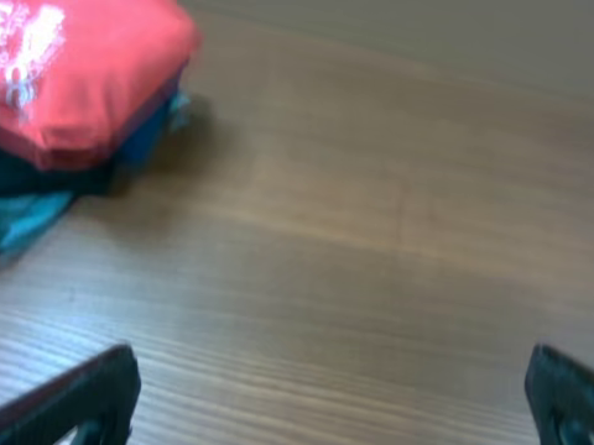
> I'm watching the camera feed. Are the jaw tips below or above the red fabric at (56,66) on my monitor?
below
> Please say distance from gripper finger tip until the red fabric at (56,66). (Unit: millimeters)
321
